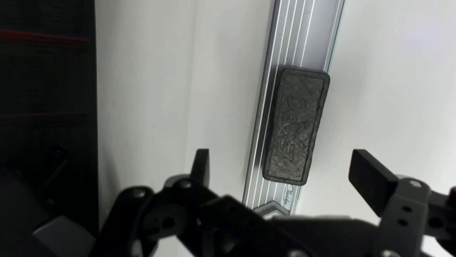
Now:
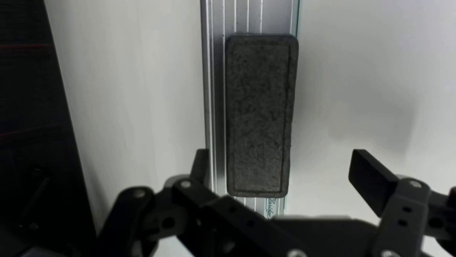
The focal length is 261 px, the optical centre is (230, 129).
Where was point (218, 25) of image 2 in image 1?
[275, 58]
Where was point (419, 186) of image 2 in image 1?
on the gripper
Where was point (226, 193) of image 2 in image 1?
[260, 178]
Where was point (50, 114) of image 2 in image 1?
[78, 102]
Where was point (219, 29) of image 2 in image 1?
[275, 61]
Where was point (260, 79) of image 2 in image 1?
[300, 99]
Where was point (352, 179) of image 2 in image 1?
on the gripper
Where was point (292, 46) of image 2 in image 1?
[326, 80]
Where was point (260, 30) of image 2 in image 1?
[300, 65]
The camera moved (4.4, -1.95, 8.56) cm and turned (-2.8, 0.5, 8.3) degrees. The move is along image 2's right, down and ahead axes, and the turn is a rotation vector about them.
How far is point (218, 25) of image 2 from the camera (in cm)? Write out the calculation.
In image 1: (275, 58)
Lens distortion: small
Corrected for the turn = (275, 58) rotated by (2.8, -0.5, -8.3) degrees = (262, 39)
Disparity in x = 262 − 218 = 44 px
Pixels from centre = 262 − 230 = 32 px
Depth = (focal length × move right − pixels from centre × move ahead) / disparity = (261 × 4.4 − 32 × 8.56) / 44 = (1148.4 − 273.92) / 44 = 874.48 / 44 = 19.9 cm
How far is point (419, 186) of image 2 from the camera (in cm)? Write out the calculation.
In image 1: it moves with the camera, so can't triangulate
Estimated depth ≈ 11.3 cm
